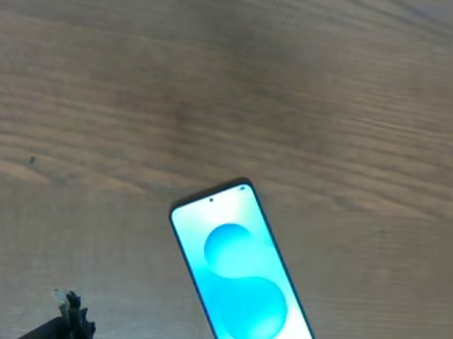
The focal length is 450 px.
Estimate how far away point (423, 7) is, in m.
0.479
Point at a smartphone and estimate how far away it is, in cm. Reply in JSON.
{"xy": [249, 300], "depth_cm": 36.5}
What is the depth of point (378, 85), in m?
0.446
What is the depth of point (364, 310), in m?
0.396
